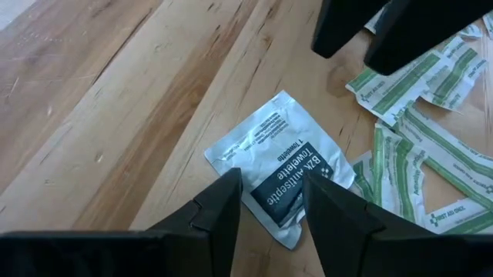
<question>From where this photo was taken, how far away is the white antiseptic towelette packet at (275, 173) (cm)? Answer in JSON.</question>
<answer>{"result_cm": 10}</answer>
